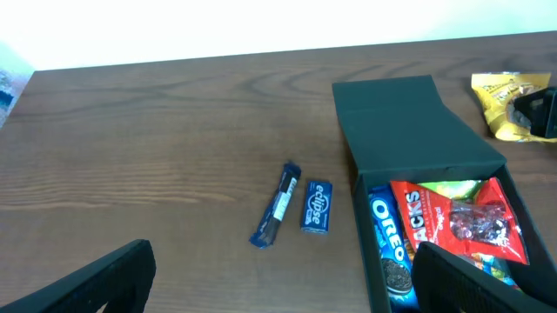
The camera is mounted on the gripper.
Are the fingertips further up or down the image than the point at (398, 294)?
up
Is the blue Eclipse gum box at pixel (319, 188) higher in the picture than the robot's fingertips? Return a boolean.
true
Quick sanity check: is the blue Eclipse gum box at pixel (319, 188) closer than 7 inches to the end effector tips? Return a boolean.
false
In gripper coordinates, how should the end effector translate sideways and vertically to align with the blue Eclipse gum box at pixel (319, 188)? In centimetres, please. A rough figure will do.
6 centimetres right, then 17 centimetres down
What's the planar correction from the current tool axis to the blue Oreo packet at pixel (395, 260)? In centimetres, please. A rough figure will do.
15 centimetres right, then 21 centimetres down
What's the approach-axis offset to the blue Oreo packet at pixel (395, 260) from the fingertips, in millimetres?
198 millimetres
